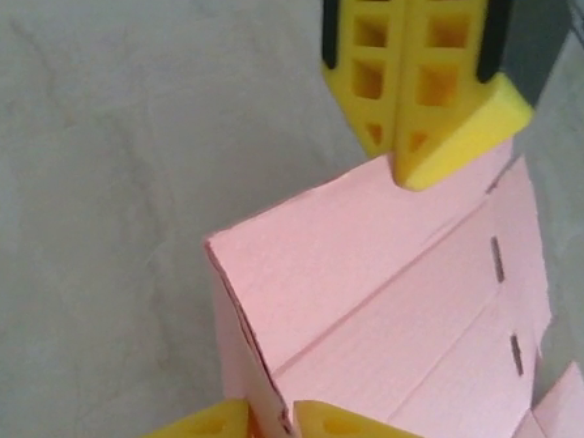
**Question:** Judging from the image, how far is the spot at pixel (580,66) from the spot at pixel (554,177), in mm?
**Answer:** 149 millimetres

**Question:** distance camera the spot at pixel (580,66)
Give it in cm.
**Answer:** 44.8 centimetres

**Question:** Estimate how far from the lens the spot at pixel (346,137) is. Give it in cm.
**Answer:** 33.4 centimetres

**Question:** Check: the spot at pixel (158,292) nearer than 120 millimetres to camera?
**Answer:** No

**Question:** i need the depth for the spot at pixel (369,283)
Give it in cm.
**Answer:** 13.7 centimetres

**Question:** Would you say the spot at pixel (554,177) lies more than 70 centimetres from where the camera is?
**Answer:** No

